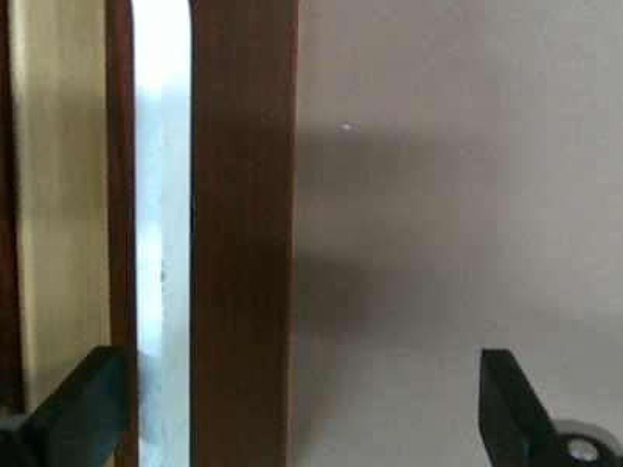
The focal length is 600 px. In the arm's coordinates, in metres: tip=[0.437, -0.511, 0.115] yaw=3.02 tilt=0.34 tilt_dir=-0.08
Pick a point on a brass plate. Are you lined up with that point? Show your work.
Brass plate: at (58, 117)
Where the gripper would land: (406, 258)
Gap right in the picture ≈ -0.048 m
Gap up in the picture ≈ 0.074 m
Picture right, in the arm's axes = (cos(yaw), sin(yaw)) = (cos(3.02), sin(3.02)) = (-0.993, 0.121)
Picture up, in the arm's axes = (-sin(yaw), cos(yaw)) = (-0.121, -0.993)
Move = gap right * picture right + gap up * picture up = -0.048 * (-0.993, 0.121) + 0.074 * (-0.121, -0.993) = (0.039, -0.079) m
Target = tip + move = (0.437, -0.511) + (0.039, -0.079) = (0.476, -0.590) m
Length of the move = sqrt(0.039^2 + (-0.079)^2) = 0.088 m
Lined up (within 0.02 m)? 0.088 >= 0.02, so no
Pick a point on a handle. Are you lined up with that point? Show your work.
Handle: at (162, 210)
Where the gripper would land: (406, 258)
Gap right in the picture ≈ -0.020 m
Gap up in the picture ≈ 0.052 m
Picture right, in the arm's axes = (cos(yaw), sin(yaw)) = (cos(3.02), sin(3.02)) = (-0.993, 0.121)
Picture up, in the arm's axes = (-sin(yaw), cos(yaw)) = (-0.121, -0.993)
Move = gap right * picture right + gap up * picture up = -0.020 * (-0.993, 0.121) + 0.052 * (-0.121, -0.993) = (0.014, -0.054) m
Target = tip + move = (0.437, -0.511) + (0.014, -0.054) = (0.451, -0.565) m
Length of the move = sqrt(0.014^2 + (-0.054)^2) = 0.056 m
Lined up (within 0.02 m)? 0.056 >= 0.02, so no
